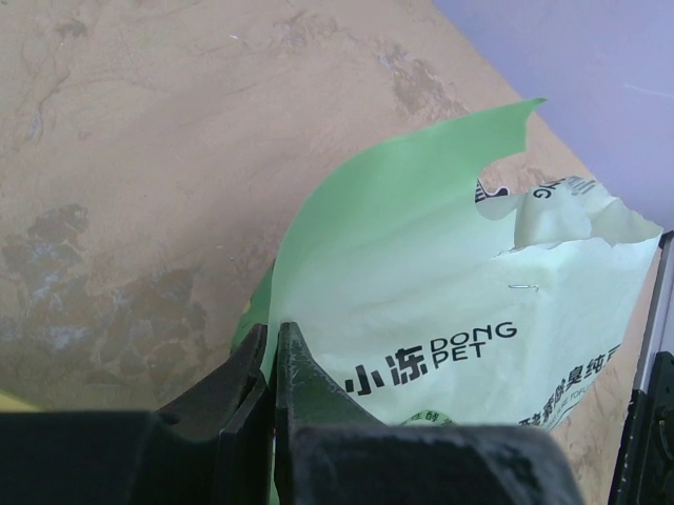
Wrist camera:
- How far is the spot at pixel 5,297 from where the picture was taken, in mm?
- 256 mm
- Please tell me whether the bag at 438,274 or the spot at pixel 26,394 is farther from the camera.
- The spot at pixel 26,394
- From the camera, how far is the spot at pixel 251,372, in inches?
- 3.7 in
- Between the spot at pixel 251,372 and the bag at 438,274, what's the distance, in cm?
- 9.0 cm
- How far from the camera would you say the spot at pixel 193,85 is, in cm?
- 37.1 cm
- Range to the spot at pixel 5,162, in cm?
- 28.0 cm
